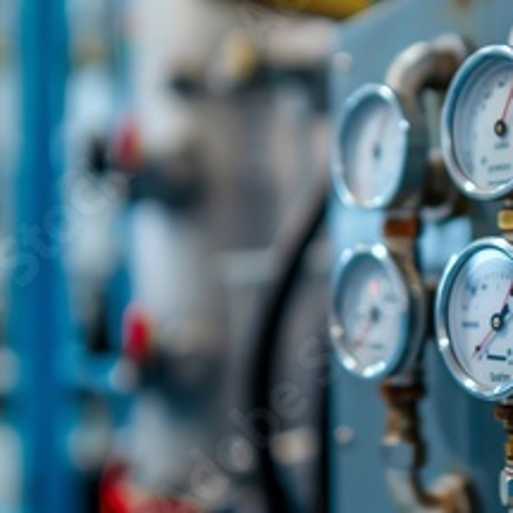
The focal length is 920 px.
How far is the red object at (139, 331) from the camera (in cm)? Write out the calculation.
Opposite edges: (138, 305), (138, 365)
Physical size ≈ 8.8 cm
Apparent size = 365 - 305 = 60 px
Distance = focal length * physical size / apparent size = 920 * 8.8 / 60 = 134.9 cm
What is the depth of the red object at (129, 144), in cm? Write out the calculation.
Opposite edges: (128, 115), (131, 172)
Physical size ≈ 8.7 cm
Apparent size = sqrt((131 - 128)^2 + (172 - 115)^2) = 57 px
Distance = focal length * physical size / apparent size = 920 * 8.7 / 57 = 140.4 cm
